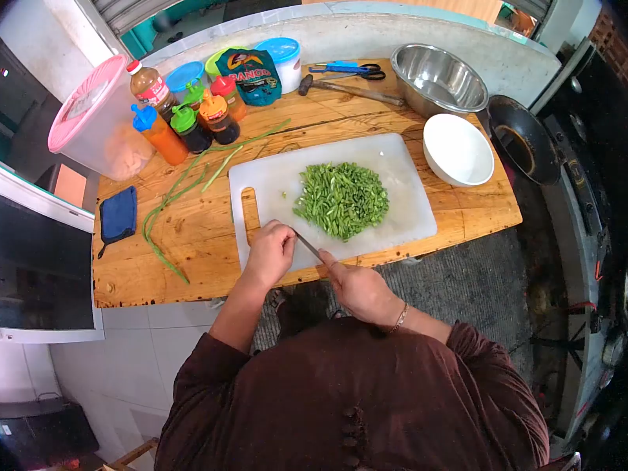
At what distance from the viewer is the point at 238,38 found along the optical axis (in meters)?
0.45

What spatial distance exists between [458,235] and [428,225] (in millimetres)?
83

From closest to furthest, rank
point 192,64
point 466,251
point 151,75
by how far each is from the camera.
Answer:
point 151,75 < point 192,64 < point 466,251

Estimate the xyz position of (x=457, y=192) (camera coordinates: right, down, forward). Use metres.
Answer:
(0.328, -0.097, 0.475)

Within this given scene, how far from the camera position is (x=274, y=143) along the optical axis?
51.8 centimetres

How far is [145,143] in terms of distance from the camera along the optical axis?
1.694 feet

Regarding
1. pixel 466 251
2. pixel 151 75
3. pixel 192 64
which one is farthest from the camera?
pixel 466 251

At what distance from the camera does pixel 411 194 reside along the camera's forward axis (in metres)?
0.46

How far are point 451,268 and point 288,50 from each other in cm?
130.1

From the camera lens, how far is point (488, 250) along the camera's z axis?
1.22 metres

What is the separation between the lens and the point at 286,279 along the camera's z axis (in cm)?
44.8

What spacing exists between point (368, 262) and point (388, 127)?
0.33 metres

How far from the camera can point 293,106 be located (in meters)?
0.54

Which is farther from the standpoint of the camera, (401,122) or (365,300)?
(401,122)

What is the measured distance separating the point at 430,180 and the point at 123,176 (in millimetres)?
796

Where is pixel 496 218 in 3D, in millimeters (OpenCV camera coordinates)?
(440, -39, 457)

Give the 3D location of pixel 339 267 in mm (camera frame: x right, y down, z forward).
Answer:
(41, 52, 384)

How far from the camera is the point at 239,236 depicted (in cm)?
46.3

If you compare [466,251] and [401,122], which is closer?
[401,122]

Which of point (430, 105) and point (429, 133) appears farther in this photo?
point (430, 105)

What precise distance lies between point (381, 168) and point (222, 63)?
1.383 feet

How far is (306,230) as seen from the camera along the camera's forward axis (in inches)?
18.12

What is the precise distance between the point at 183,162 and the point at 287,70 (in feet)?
1.11
